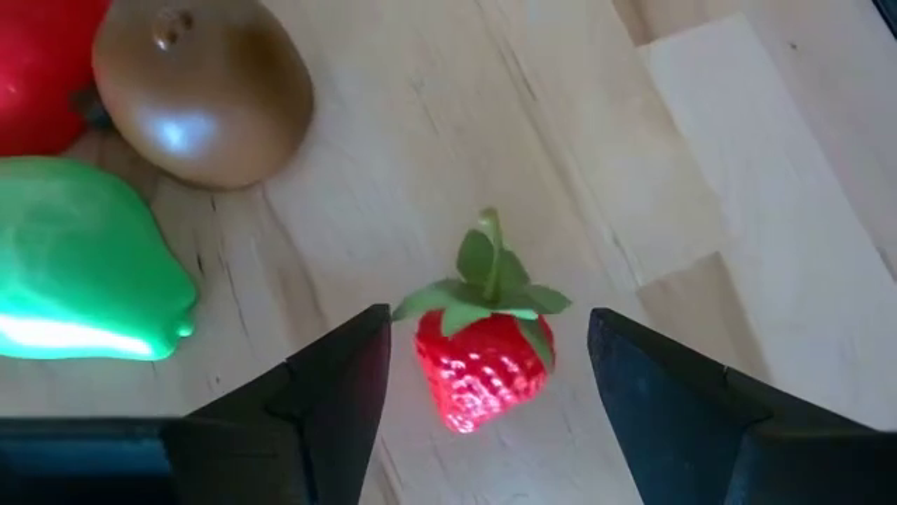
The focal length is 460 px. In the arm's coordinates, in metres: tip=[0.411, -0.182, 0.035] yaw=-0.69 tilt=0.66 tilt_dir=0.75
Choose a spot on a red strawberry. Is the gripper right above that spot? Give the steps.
Red strawberry: at (484, 364)
Spot straight below the gripper: (493, 335)
Gap right in the image ≈ -0.003 m
Gap up in the image ≈ -0.007 m
Image right, in the arm's axes = (cos(yaw), sin(yaw)) = (cos(-0.69), sin(-0.69)) = (0.771, -0.637)
Image up, in the arm's axes = (-sin(yaw), cos(yaw)) = (0.637, 0.771)
Move = gap right × image right + gap up × image up = -0.003 × (0.771, -0.637) + (-0.007) × (0.637, 0.771) = (-0.007, -0.003) m
New position = tip + move = (0.411, -0.182) + (-0.007, -0.003) = (0.404, -0.185) m
Length of the move = √((-0.007)² + (-0.003)²) = 0.008 m
Lined up (within 0.02 m)? 0.008 < 0.02, so yes
